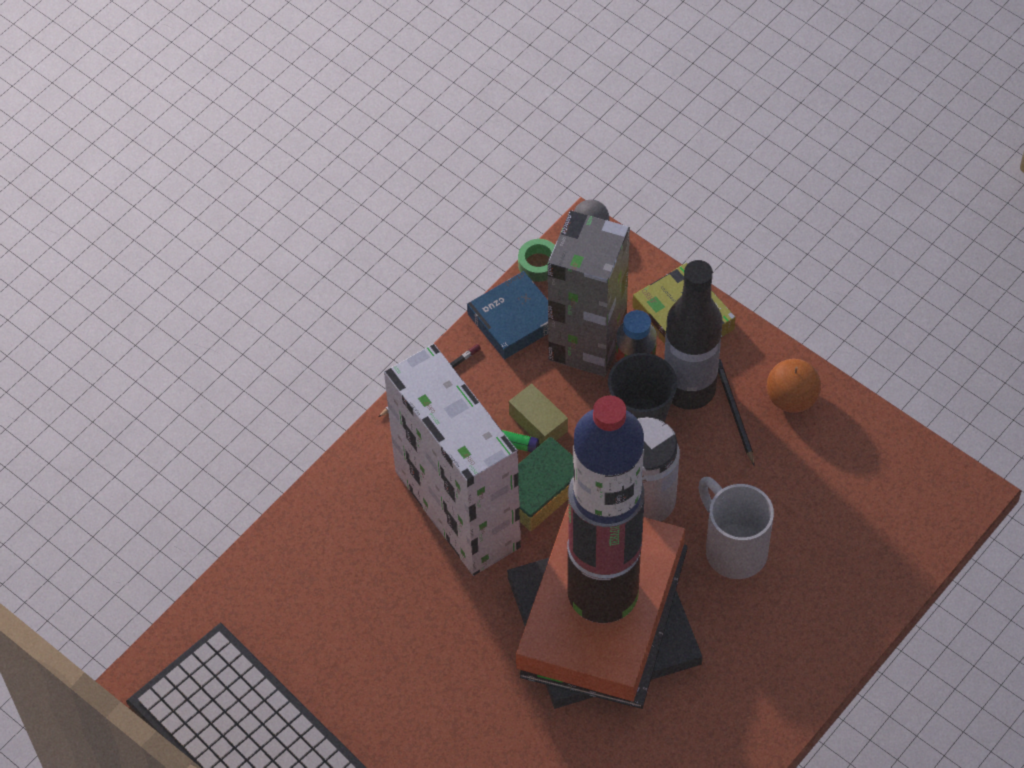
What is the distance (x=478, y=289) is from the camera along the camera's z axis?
3.87 meters

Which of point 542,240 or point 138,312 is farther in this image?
point 138,312

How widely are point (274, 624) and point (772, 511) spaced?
54.2cm

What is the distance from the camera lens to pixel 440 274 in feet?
12.75

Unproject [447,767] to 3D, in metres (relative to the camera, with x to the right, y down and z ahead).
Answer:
(-0.066, 0.395, 2.637)

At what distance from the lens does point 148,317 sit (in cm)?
385.6

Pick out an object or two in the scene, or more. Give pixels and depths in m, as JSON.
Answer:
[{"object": "bottle", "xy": [608, 462], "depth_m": 2.361}]

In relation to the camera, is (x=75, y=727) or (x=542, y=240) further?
(x=542, y=240)

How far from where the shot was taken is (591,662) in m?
2.62

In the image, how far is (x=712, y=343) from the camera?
2750 millimetres

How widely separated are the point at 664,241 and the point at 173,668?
1.45 meters

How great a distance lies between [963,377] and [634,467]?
1.50 metres

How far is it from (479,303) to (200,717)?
0.58 m

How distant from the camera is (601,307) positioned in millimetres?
2761

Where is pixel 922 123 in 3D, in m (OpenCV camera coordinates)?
(0.645, -0.409, 4.019)

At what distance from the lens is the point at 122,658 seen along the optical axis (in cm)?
270.9

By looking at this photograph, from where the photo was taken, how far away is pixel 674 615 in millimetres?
2700

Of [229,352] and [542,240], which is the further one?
[229,352]
